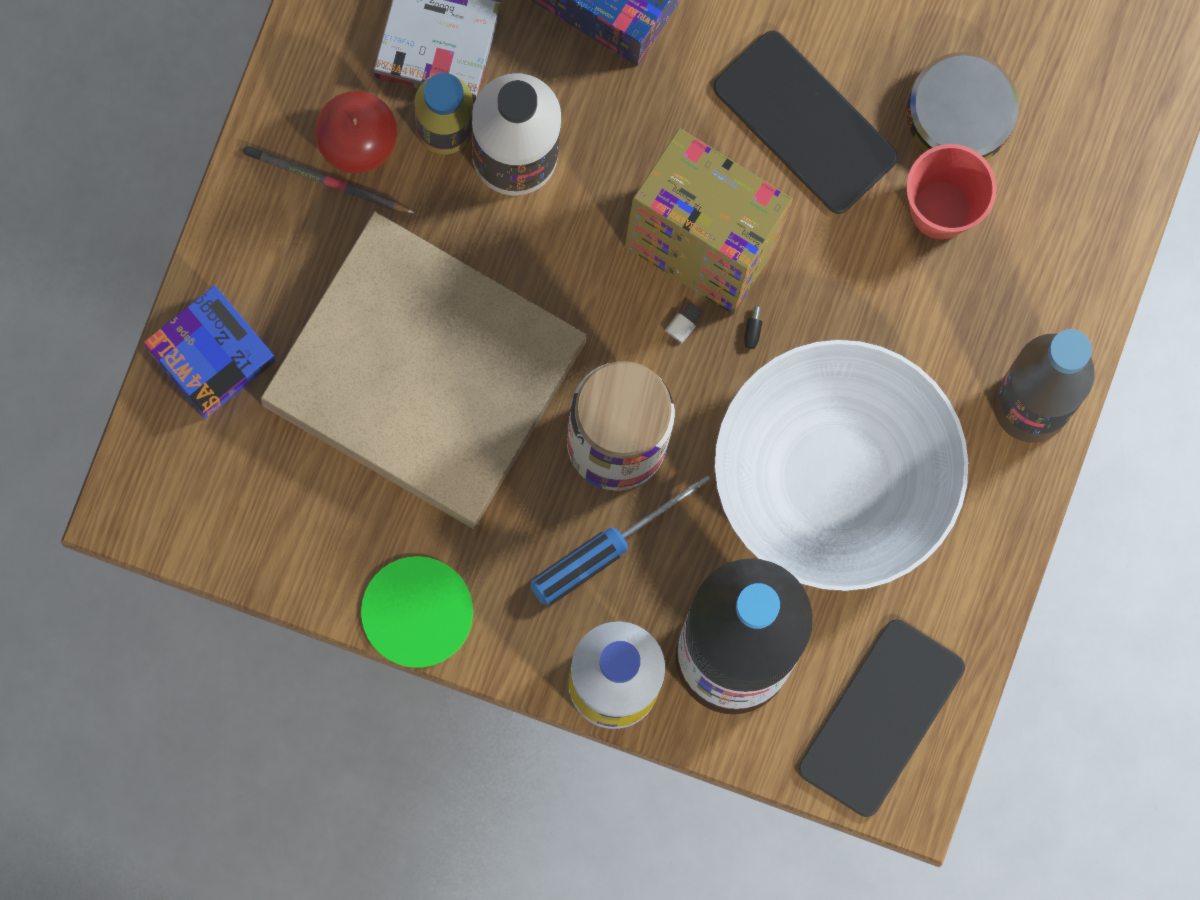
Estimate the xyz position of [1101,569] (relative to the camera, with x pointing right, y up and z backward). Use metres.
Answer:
(0.492, -0.117, -4.428)

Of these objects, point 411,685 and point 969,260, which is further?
point 411,685

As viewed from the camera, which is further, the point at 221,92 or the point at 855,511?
the point at 221,92

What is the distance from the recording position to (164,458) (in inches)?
137.37

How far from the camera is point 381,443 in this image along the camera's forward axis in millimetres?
3459

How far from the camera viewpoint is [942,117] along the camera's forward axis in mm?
3516

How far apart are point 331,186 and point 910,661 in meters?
0.582

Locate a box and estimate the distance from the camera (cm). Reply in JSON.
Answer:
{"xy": [209, 352], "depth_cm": 347.3}

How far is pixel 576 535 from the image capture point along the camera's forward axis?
3.489 m

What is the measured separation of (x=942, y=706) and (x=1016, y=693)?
949 millimetres

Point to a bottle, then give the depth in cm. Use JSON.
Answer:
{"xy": [616, 675], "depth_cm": 332.5}

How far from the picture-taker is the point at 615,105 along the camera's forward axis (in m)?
3.546

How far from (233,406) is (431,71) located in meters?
0.303

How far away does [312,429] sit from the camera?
3.466 meters

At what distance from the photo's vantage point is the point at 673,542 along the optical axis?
3.490m

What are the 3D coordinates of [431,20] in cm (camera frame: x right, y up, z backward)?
(-13.1, 33.5, -352.5)

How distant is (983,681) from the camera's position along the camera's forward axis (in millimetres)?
3480

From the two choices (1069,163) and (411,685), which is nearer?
(1069,163)

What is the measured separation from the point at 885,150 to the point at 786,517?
0.989 feet
